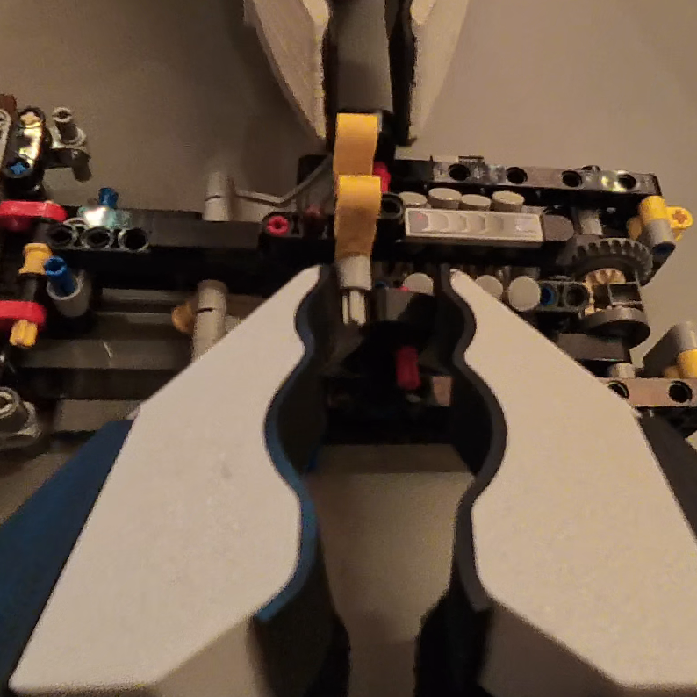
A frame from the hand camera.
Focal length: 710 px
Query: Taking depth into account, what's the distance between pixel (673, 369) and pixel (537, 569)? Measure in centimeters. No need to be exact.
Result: It comes to 12 cm.
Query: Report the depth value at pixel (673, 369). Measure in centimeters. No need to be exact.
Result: Close to 17 cm.
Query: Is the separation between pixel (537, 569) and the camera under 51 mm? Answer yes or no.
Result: no
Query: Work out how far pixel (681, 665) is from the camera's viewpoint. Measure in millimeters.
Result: 62 mm, roughly.
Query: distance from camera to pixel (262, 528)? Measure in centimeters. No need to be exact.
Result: Around 8 cm.
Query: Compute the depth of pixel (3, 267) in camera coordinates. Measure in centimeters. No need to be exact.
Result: The camera is 18 cm from pixel (3, 267).
